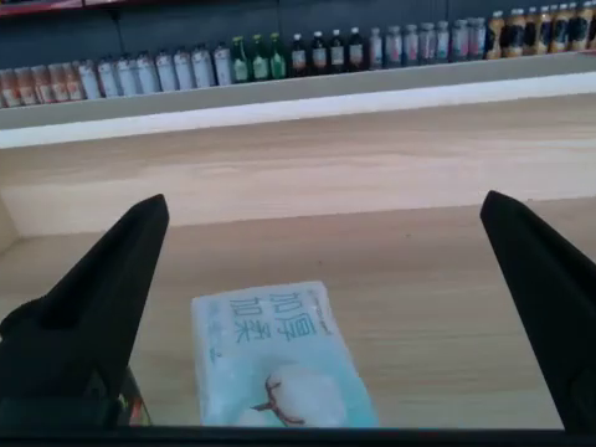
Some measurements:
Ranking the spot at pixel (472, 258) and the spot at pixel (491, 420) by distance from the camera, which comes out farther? the spot at pixel (472, 258)
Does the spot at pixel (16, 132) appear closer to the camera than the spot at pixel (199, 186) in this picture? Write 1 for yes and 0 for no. 1
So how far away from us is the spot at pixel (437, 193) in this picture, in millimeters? 493 mm
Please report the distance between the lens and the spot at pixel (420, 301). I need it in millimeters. 361 mm
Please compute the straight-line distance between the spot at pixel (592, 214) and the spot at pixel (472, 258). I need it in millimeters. 170 mm
